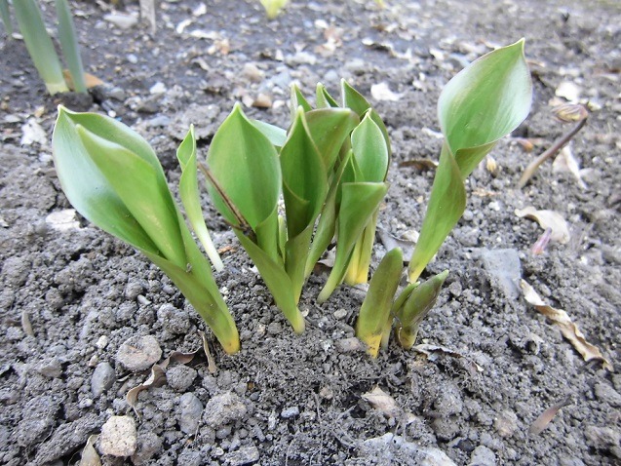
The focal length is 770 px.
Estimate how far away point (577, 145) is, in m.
0.424
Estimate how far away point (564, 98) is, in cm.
46.7
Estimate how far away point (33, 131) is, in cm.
37.7
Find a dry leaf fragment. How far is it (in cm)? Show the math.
Pixel: (564, 326)
Edge pixels: (520, 283), (611, 370)
Span in the image = sqrt((611 - 520)^2 + (370 - 283)^2) = 126 px
Real span: about 5.2 cm
Distance from the camera = focal length * real span / span in the image = 770 * 5.2 / 126 = 31.8 cm
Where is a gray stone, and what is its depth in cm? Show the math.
Pixel: (502, 269)
Edge pixels: (485, 248), (520, 293)
Span in the image = sqrt((520 - 485)^2 + (293 - 248)^2) = 57 px
Real span: about 2.4 cm
Distance from the camera = focal length * real span / span in the image = 770 * 2.4 / 57 = 32.4 cm
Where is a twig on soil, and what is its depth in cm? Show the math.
Pixel: (554, 148)
Edge pixels: (518, 185), (587, 112)
Span in the image = sqrt((587 - 518)^2 + (185 - 112)^2) = 100 px
Real span: about 5.0 cm
Distance from the camera = focal length * real span / span in the image = 770 * 5.0 / 100 = 38.5 cm
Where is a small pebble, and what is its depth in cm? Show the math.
Pixel: (138, 353)
Edge pixels: (116, 359), (159, 347)
Span in the image = sqrt((159 - 116)^2 + (359 - 347)^2) = 45 px
Real span: about 1.6 cm
Distance from the camera = focal length * real span / span in the image = 770 * 1.6 / 45 = 27.4 cm
